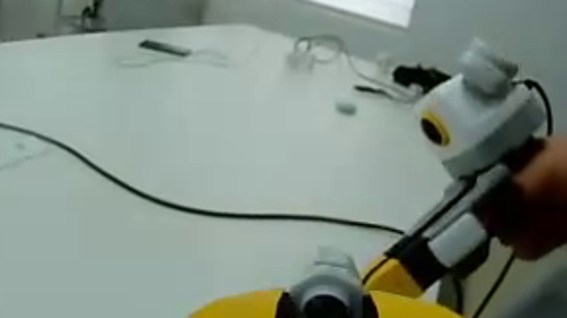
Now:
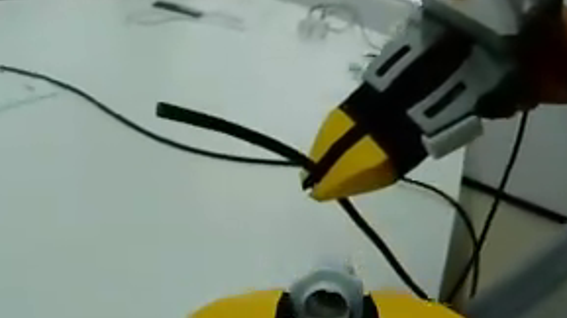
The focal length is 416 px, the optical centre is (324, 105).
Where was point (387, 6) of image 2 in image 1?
[373, 33]
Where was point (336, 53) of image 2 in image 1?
[323, 86]
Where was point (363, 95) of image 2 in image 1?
moved
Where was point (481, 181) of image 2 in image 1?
hidden
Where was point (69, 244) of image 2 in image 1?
[70, 312]
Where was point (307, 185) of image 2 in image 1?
moved
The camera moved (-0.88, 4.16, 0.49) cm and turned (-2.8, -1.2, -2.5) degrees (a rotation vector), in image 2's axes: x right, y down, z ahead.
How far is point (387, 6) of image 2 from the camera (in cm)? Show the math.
Match in image 1: (373, 33)
Lens distortion: small
Corrected for the turn = (373, 33) rotated by (2.8, 1.2, 2.5) degrees = (386, 14)
Shift in y = 14 - 6 = 8 px, too small to triangulate
Estimated depth ≈ 242.4 cm
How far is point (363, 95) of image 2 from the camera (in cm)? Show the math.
Match in image 1: it moved, so can't triangulate
Estimated depth ≈ 24.4 cm
